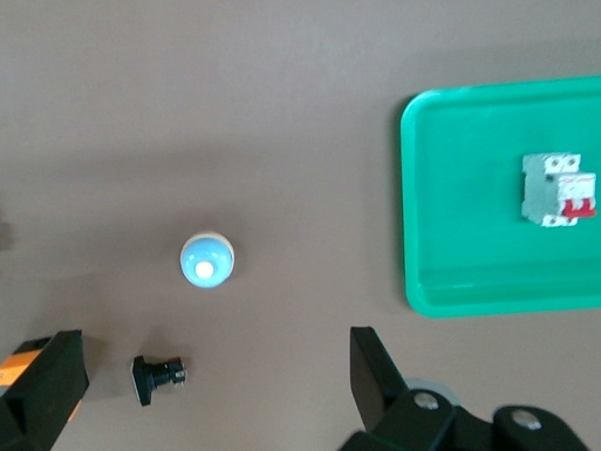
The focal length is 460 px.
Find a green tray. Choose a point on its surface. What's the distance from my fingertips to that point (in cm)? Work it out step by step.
Where the fingertips would meet: pixel (216, 336), depth ≈ 16.4 cm
Green tray: pixel (476, 258), depth ≈ 54.1 cm
Forward = object depth − fingertip depth = 54.1 − 16.4 = 37.7 cm
Right of the fingertips ≈ 28.6 cm
Down from the fingertips ≈ 4.4 cm
Straight-line distance = √(forward² + right² + down²) = √(37.7² + 28.6² + 4.4²) = 47.5 cm
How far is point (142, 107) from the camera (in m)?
0.522
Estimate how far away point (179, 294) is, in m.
0.559
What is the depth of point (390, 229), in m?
0.539
